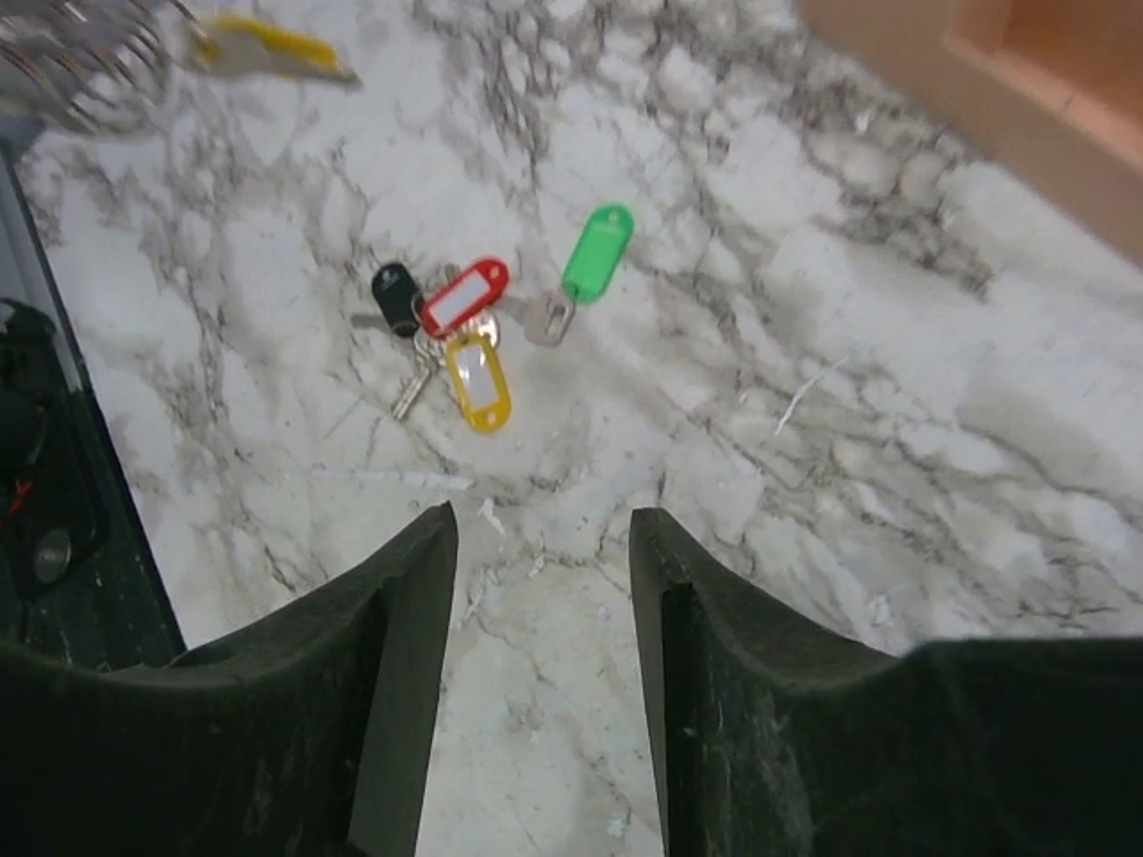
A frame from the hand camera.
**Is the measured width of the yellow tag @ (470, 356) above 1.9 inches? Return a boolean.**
false

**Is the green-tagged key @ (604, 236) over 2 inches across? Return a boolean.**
false

